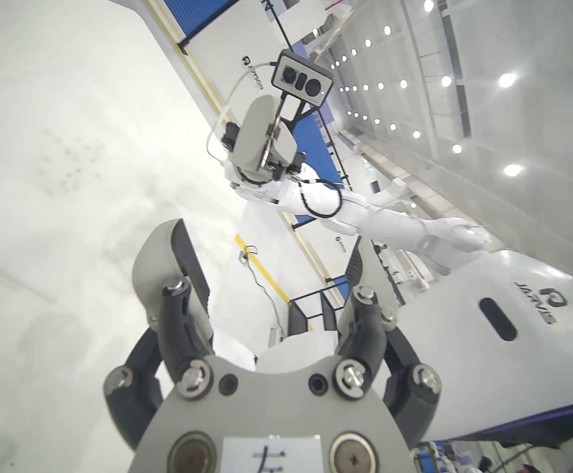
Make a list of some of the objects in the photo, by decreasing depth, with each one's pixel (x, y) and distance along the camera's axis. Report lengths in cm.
blue partition panel: [308, 136]; 309.2 cm
blue partition panel: [192, 16]; 223.8 cm

